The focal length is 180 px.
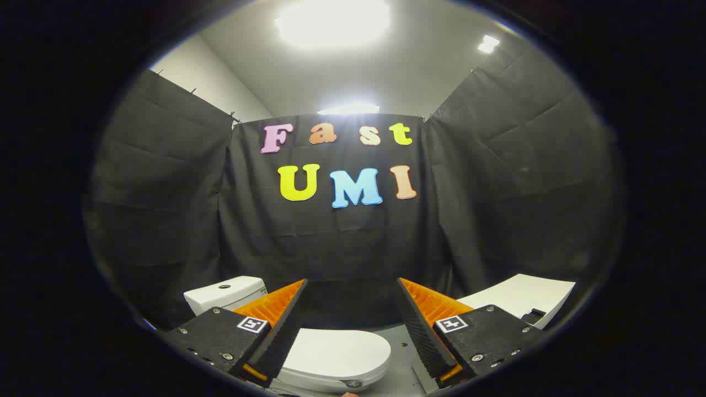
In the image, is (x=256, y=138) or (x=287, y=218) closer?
(x=287, y=218)

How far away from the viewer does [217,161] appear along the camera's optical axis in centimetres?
115.4

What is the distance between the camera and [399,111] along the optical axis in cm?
290.5

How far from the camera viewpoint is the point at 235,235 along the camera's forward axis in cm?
106.5

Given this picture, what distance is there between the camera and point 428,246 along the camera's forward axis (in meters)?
1.179

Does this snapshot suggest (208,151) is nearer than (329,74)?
Yes

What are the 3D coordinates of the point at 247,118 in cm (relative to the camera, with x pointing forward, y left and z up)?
(212.4, 172.6, 157.7)

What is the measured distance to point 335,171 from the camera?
1.333 meters

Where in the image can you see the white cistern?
[223, 292]

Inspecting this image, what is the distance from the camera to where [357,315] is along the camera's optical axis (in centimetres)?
101.8

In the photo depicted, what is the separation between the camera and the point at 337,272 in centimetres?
109.5

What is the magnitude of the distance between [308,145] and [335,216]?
74.9 centimetres

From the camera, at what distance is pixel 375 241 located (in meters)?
1.176

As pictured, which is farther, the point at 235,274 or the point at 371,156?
the point at 371,156

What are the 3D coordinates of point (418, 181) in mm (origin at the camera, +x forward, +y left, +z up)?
(1364, -476, 226)

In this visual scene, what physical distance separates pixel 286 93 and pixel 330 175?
2.525 m

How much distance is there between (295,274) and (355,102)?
314.4 centimetres

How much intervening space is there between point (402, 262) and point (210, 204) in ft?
4.866
